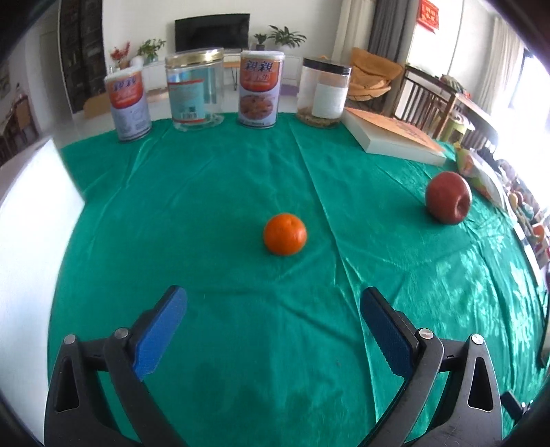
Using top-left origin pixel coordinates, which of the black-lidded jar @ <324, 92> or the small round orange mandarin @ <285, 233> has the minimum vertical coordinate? the black-lidded jar
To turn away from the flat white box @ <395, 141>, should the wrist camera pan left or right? left
